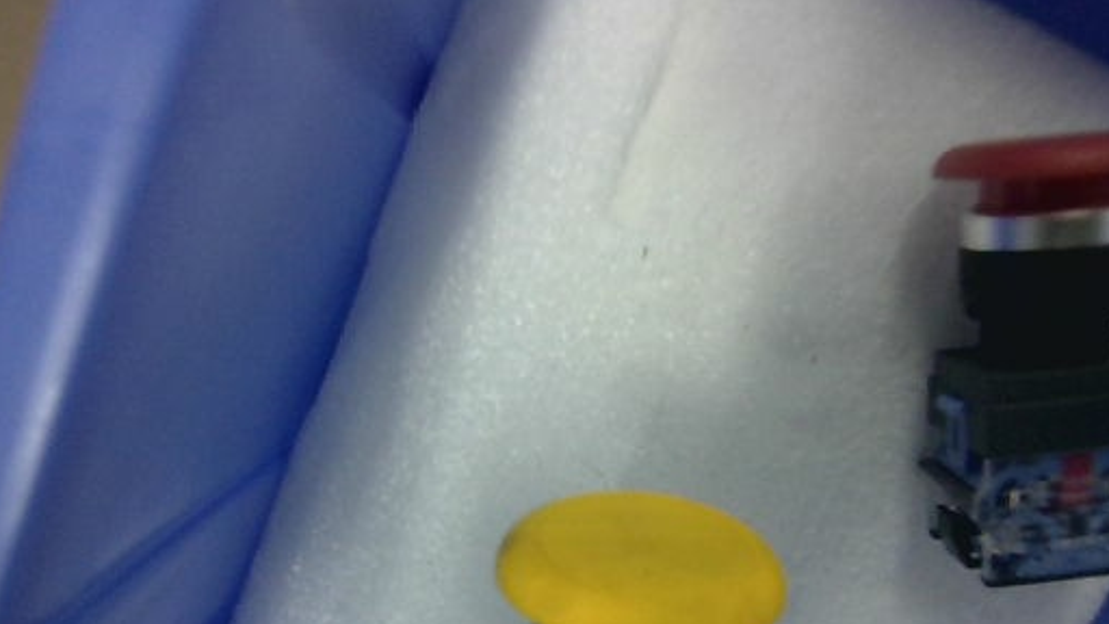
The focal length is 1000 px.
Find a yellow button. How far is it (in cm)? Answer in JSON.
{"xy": [657, 579], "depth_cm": 12.5}
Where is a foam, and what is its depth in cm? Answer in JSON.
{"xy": [663, 271], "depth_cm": 19.2}
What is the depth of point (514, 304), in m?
0.192
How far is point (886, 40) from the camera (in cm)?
18.8
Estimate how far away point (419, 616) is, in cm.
20.4
